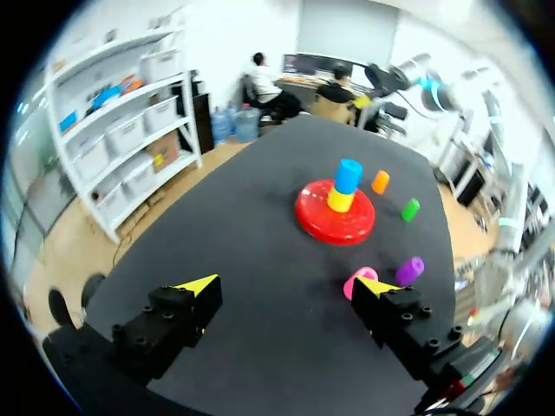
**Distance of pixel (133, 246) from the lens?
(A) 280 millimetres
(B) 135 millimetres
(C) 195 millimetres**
(A) 280 millimetres

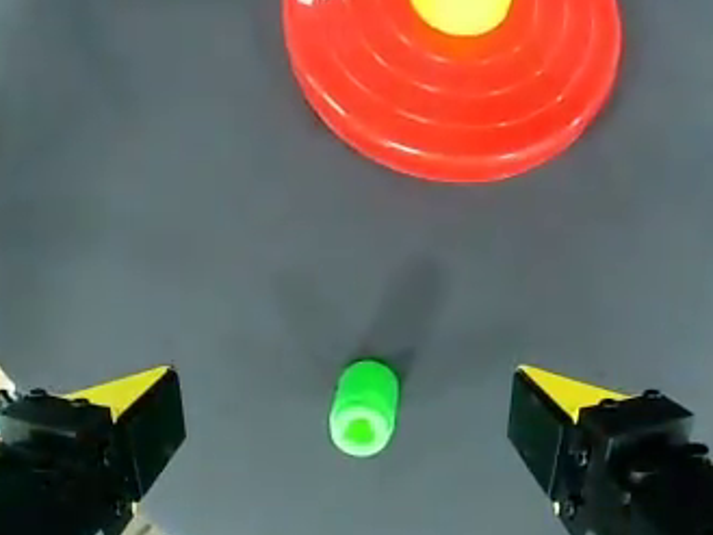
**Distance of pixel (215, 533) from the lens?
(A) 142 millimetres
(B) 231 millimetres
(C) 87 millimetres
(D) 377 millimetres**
(B) 231 millimetres

